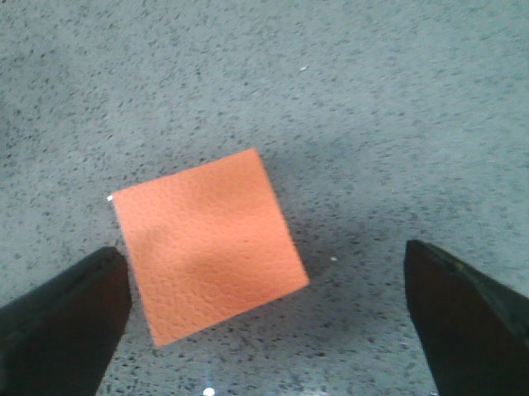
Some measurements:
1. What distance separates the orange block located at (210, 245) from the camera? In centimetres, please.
15.2 cm
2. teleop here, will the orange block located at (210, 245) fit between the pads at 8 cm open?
yes
